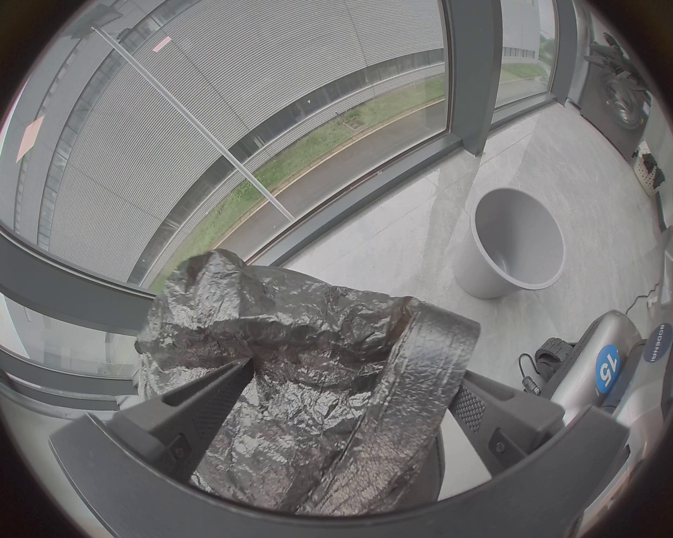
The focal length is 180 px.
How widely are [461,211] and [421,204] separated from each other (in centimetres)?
14.2

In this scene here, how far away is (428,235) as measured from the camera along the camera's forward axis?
550 millimetres

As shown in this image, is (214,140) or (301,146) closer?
(214,140)

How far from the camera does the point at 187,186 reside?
0.370 metres

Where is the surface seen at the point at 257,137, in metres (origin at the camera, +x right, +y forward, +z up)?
(-0.204, 0.376, 0.340)

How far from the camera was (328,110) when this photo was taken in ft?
1.305

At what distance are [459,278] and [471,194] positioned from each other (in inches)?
13.32

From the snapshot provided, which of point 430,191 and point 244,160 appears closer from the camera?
point 244,160

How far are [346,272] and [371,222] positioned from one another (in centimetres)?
20.2

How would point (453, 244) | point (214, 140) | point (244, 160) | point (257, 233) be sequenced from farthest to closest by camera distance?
point (257, 233)
point (453, 244)
point (244, 160)
point (214, 140)

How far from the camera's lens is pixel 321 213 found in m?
0.658

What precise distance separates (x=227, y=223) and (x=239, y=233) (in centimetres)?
6.1

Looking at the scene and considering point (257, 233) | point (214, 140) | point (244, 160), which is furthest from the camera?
point (257, 233)

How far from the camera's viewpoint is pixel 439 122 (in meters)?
0.554

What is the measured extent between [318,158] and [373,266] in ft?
1.268

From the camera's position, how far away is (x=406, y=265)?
21.51 inches

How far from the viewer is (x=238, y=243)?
62.1 centimetres

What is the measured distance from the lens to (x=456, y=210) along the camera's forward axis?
21.32 inches

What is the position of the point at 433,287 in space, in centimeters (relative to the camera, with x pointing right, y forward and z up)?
(28.6, 49.8, -4.9)

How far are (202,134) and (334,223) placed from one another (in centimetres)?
49.6

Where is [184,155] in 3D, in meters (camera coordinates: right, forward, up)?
(-0.369, 0.310, 0.277)

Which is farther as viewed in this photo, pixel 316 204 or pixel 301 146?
pixel 316 204

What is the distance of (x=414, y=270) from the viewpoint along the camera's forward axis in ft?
1.746
